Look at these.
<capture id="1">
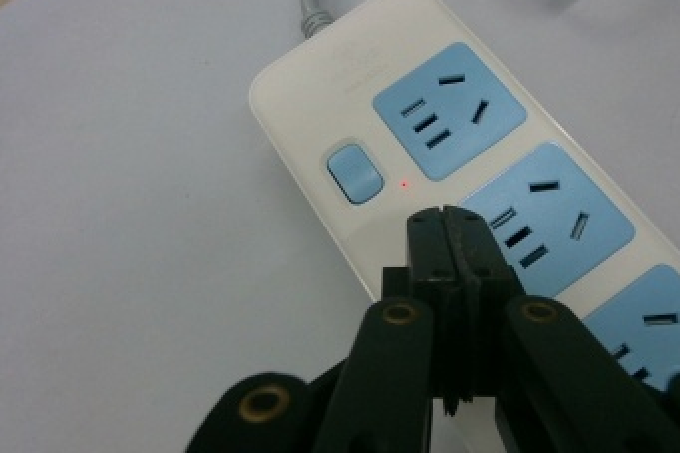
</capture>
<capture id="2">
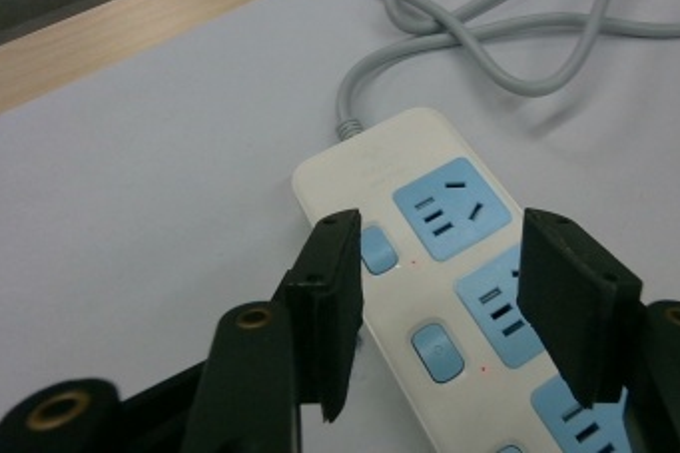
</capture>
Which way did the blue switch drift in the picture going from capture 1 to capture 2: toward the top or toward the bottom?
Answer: Toward the bottom
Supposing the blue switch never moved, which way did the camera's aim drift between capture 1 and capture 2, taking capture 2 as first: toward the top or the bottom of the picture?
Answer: The bottom
